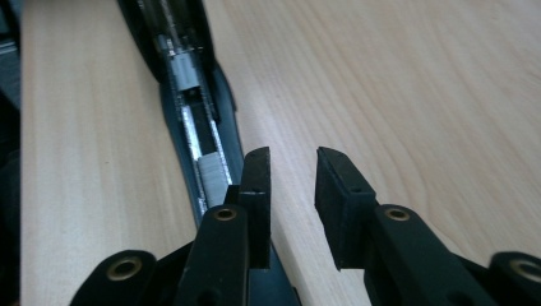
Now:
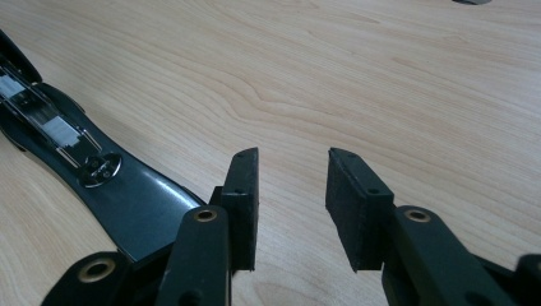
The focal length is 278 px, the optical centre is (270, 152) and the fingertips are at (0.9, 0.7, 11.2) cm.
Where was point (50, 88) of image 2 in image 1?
[218, 71]
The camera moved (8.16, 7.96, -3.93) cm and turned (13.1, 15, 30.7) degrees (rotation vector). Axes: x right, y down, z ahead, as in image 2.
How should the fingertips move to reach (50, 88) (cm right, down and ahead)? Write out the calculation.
Same point in image 1: (218, 71)
Lens distortion: small
Without the rotation = (218, 71) rotated by (-13.1, -15, -30.7) degrees = (122, 190)
Parallax in y = 190 - 88 = 102 px
Pixels from centre = 190 - 152 = 38 px
Depth = (focal length * move down - pixels from centre * move ahead) / parallax = (278 * 7.96 - 38 * (-3.93)) / 102 = (2212.88 - (-149.34)) / 102 = 2362.22 / 102 = 23.2 cm
Right of the camera = (x - centre x) * depth / focal length = (50 - 270) * 23.2 / 278 = -18.4 cm
Down from the camera = (y - centre y) * depth / focal length = (88 - 152) * 23.2 / 278 = -5.3 cm
Offset = (right, down, depth) - fingertips = (-18.4, -5.3, 23.2) - (0.9, 0.7, 11.2) = (-19.3, -6.0, 12.0) cm
If I closed now, would that point be between the fingertips? no
